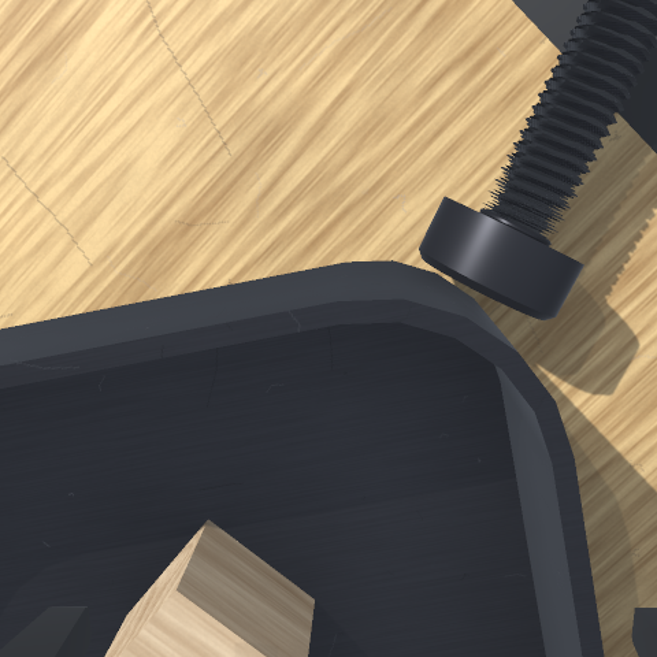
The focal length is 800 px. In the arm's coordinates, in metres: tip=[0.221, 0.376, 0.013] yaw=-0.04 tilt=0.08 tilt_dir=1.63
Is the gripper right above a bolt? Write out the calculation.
Bolt: pixel (549, 164)
Going straight down, the gripper lands at: (363, 448)
Offset right in the picture ≈ 0.043 m
Offset up in the picture ≈ 0.079 m
Picture right, in the arm's axes = (cos(yaw), sin(yaw)) = (cos(-0.04), sin(-0.04)) = (0.999, -0.040)
Picture up, in the arm's axes = (-sin(yaw), cos(yaw)) = (0.040, 0.999)
Move = offset right · picture right + offset up · picture up = 0.043 · (0.999, -0.040) + 0.079 · (0.040, 0.999) = (0.046, 0.077) m
Goal = tip + move = (0.221, 0.376) + (0.046, 0.077) = (0.267, 0.453) m
Distance to move = √(0.046² + 0.077²) = 0.090 m
Lined up (within 0.02 m)? 0.090 ≥ 0.02, so no
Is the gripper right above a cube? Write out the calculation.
Cube: pixel (218, 607)
Going straight down, the gripper lands at: (363, 448)
Offset right in the picture ≈ -0.036 m
Offset up in the picture ≈ -0.028 m
Picture right, in the arm's axes = (cos(yaw), sin(yaw)) = (cos(-0.04), sin(-0.04)) = (0.999, -0.040)
Picture up, in the arm's axes = (-sin(yaw), cos(yaw)) = (0.040, 0.999)
Move = offset right · picture right + offset up · picture up = -0.036 · (0.999, -0.040) + (-0.028) · (0.040, 0.999) = (-0.037, -0.027) m
Goal = tip + move = (0.221, 0.376) + (-0.037, -0.027) = (0.184, 0.349) m
Distance to move = √((-0.037)² + (-0.027)²) = 0.046 m
Lined up (within 0.02 m)? 0.046 ≥ 0.02, so no
